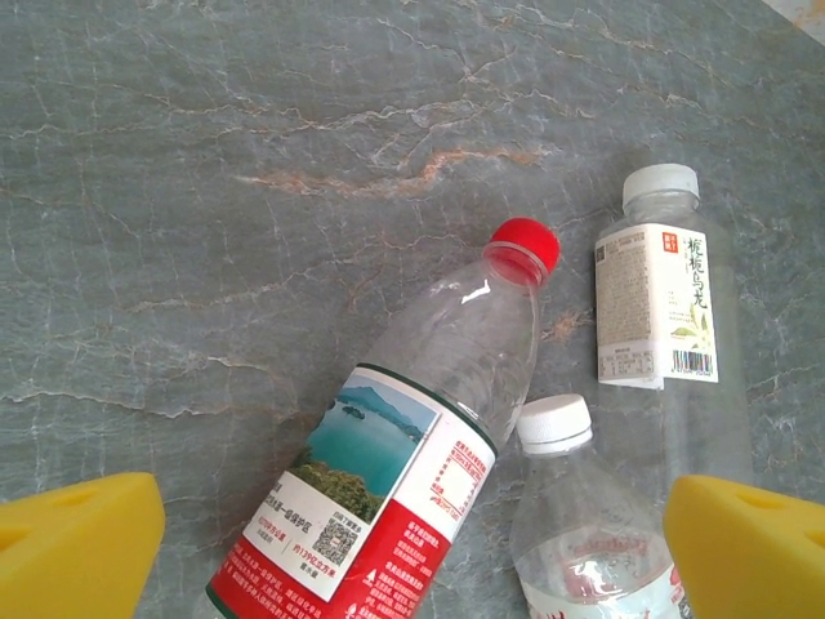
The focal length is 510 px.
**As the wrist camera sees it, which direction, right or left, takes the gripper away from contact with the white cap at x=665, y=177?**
left

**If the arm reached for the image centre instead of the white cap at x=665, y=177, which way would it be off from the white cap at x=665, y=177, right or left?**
left

